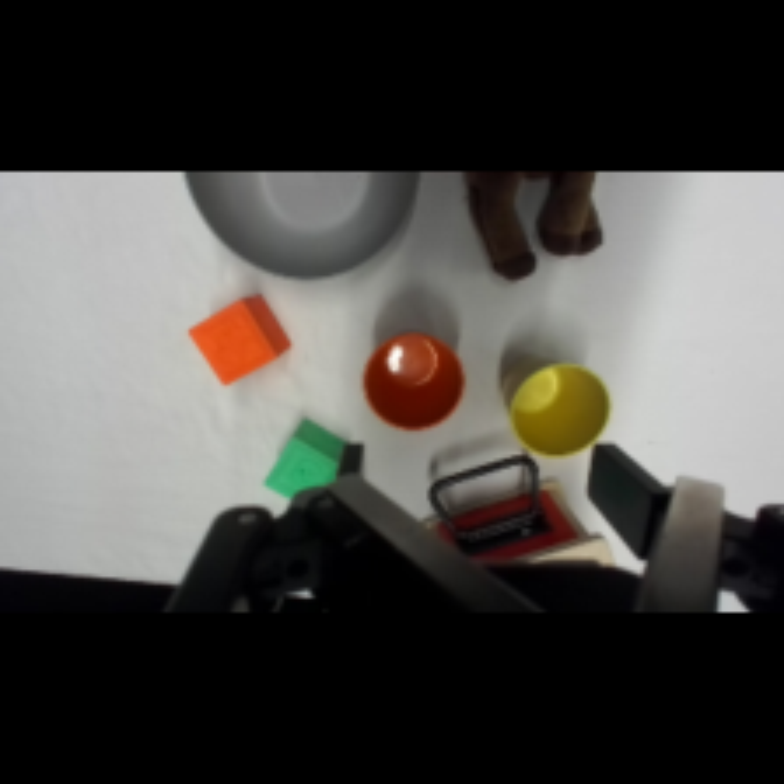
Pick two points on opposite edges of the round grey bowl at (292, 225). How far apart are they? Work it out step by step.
Physical span ~ 14.7 cm
Edges: (211, 225), (400, 225)
Span in pixels = 400 - 211 = 189 px
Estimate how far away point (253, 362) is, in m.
0.36
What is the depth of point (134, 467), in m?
0.44
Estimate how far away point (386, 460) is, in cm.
43.5
